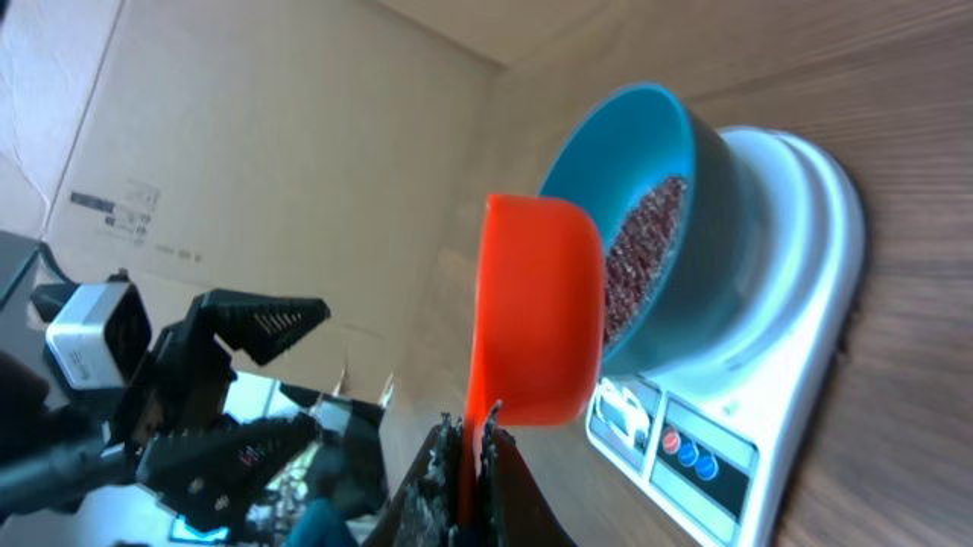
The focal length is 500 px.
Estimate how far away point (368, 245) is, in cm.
103.0
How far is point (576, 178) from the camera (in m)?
0.341
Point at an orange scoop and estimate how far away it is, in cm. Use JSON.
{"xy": [535, 286], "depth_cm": 10.3}
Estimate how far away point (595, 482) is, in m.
0.362
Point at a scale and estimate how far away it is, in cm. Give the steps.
Pixel: (697, 424)
Endpoints: (666, 512), (795, 137)
Size in the image = sqrt((795 - 666)**2 + (512 - 137)**2) = 397 px
Actual size ~ 21.6 cm
Distance = focal length * actual size / size in the image = 500 * 21.6 / 397 = 27.2 cm
